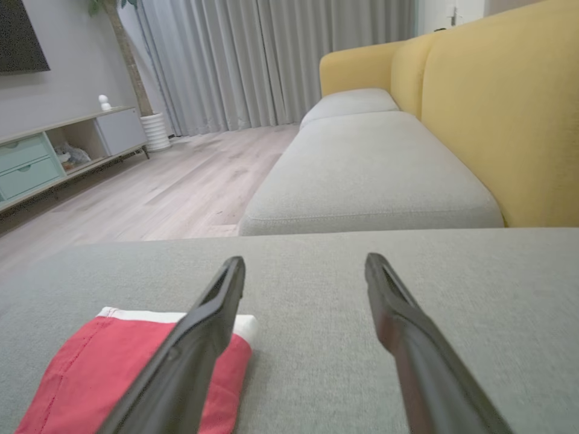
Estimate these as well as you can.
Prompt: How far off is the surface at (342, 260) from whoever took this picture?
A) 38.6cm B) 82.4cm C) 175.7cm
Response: A)

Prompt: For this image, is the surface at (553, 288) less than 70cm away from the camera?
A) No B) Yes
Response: B)

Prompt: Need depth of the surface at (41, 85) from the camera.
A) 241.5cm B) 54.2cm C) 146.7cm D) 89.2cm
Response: A)

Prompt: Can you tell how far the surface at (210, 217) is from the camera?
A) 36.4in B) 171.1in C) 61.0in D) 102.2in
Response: C)

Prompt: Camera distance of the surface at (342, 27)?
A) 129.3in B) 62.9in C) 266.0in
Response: A)

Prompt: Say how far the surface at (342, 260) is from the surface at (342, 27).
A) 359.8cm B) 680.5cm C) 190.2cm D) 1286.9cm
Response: A)

